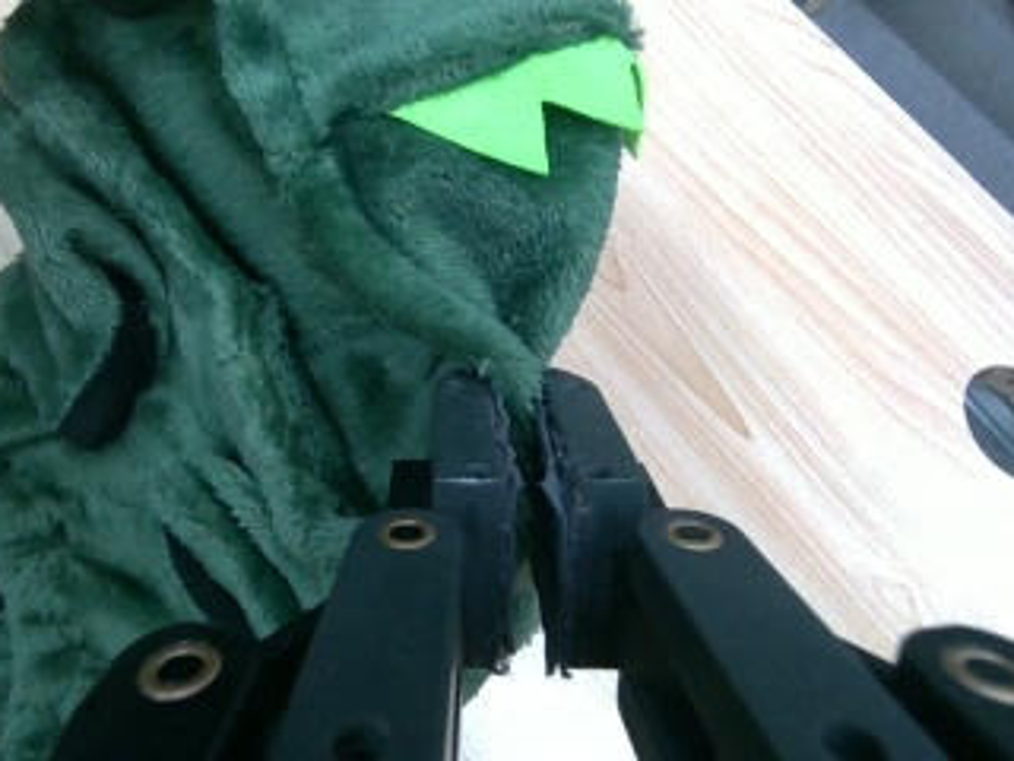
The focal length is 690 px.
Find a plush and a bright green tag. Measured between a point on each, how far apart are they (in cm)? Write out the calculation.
Plush: pixel (286, 258), depth ≈ 12.7 cm
Bright green tag: pixel (581, 77), depth ≈ 9.2 cm
Gap in the image plane ≈ 5.1 cm
Depth gap = 12.7 - 9.2 = 3.5 cm
Distance = √(gap in the image plane² + depth gap²) = √(5.1² + 3.5²) = 6.2 cm
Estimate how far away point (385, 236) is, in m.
0.09
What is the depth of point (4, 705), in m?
0.17
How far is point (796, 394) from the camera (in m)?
0.26
